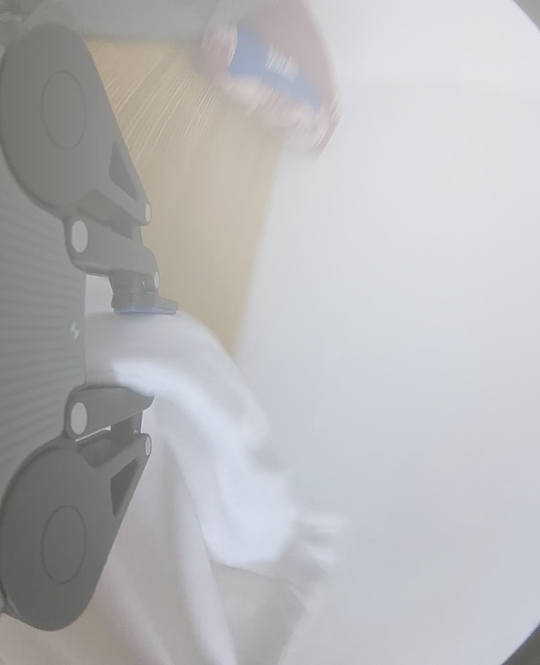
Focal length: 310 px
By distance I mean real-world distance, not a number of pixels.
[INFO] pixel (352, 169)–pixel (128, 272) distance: 0.518 m
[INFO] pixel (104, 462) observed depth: 0.067 m
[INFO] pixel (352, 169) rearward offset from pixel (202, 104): 0.157 m
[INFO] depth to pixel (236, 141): 0.395 m
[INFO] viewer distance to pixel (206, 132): 0.332 m
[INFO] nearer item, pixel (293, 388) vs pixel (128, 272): pixel (128, 272)
